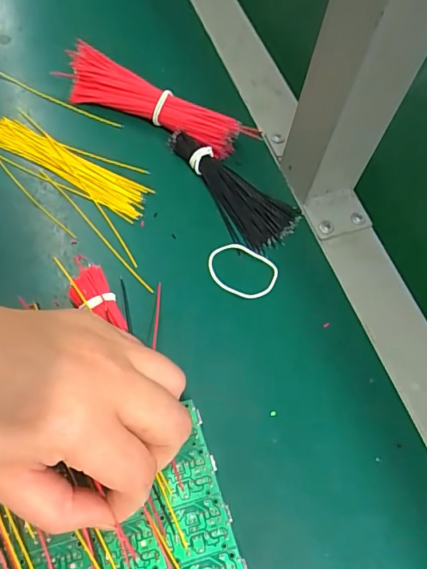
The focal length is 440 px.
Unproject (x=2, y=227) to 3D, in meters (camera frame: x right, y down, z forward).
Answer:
(-0.147, -0.039, 0.303)

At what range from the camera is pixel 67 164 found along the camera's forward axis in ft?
1.058

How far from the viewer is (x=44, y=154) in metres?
0.326

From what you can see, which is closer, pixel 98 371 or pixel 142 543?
pixel 98 371

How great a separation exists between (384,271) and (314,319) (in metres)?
0.059

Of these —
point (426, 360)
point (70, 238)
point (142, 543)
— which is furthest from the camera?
point (70, 238)

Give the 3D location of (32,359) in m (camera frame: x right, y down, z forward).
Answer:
(-0.071, 0.030, 0.166)

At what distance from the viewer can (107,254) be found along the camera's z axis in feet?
0.951

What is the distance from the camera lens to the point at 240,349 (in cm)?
26.4

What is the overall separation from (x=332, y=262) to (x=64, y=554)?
23.4cm

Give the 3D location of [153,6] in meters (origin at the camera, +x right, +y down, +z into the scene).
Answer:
(-0.054, -0.237, 0.410)

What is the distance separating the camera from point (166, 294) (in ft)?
0.923

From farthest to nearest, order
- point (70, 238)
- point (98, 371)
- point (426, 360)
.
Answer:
1. point (70, 238)
2. point (426, 360)
3. point (98, 371)

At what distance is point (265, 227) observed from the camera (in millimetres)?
305

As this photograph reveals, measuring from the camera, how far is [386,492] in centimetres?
23.2

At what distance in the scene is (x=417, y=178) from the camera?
1.822 ft

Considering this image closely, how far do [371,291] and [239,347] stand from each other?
0.094 meters

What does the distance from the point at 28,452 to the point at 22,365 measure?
0.033 metres

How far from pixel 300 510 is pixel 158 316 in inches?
5.44

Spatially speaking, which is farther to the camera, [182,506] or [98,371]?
[182,506]

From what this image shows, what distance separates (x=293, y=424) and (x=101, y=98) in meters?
0.272

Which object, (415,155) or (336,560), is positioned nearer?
(336,560)

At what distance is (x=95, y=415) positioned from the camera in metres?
0.159
